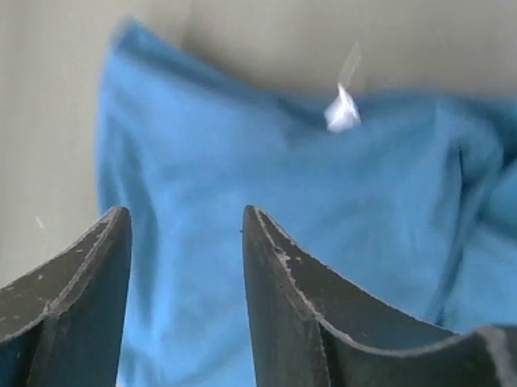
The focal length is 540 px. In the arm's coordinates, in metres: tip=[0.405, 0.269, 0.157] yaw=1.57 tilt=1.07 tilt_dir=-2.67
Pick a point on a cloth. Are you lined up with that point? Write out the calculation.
Cloth: pixel (471, 211)
Spot straight below the gripper: (346, 195)
Error right in the image ≈ 0.049 m
Error up in the image ≈ -0.004 m
Image right, in the arm's axes = (cos(yaw), sin(yaw)) = (cos(1.57), sin(1.57)) = (0.001, 1.000)
Image up, in the arm's axes = (-sin(yaw), cos(yaw)) = (-1.000, 0.001)
Move = error right × image right + error up × image up = 0.049 × (0.001, 1.000) + (-0.004) × (-1.000, 0.001) = (0.004, 0.049) m
Goal = tip + move = (0.405, 0.269) + (0.004, 0.049) = (0.409, 0.318) m
Length of the move = √(0.004² + 0.049²) = 0.049 m
Lined up (within 0.02 m)? 0.049 ≥ 0.02, so no
